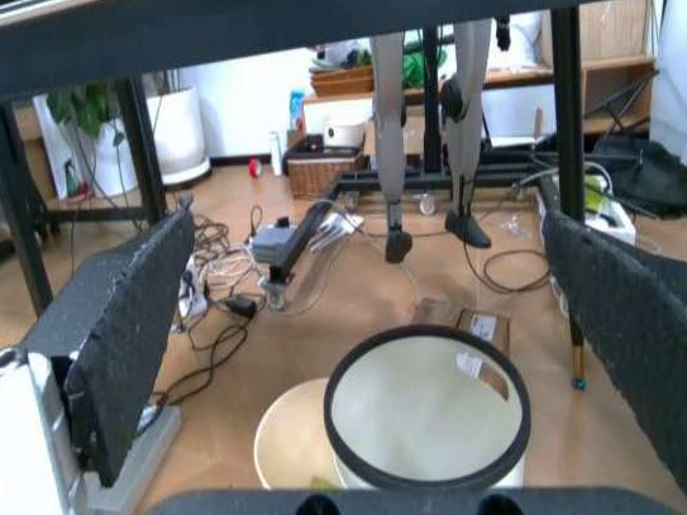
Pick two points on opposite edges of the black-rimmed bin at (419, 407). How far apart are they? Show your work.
Real size ≈ 23.0 cm
Edge pixels: (324, 407), (529, 407)
Size in pixels = 529 - 324 = 205 px
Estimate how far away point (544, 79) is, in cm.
206.6
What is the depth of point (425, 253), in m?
1.68
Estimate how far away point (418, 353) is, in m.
0.58
